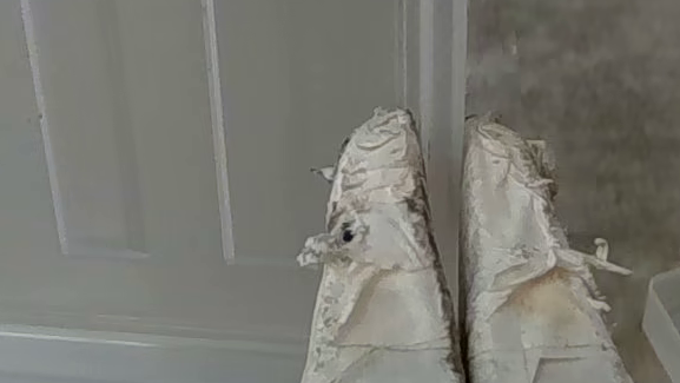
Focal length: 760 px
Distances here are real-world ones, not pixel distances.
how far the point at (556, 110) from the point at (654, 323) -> 30.1 centimetres
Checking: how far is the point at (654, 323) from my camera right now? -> 70.3 centimetres.
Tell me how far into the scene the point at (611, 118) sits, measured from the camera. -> About 88.9 centimetres from the camera.
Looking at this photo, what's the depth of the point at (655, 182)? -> It's 83.2 centimetres away.
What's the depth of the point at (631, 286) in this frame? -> I'd say 76.2 centimetres.
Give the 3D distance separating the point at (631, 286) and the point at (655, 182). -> approx 14.1 centimetres
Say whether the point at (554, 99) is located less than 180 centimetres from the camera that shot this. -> yes
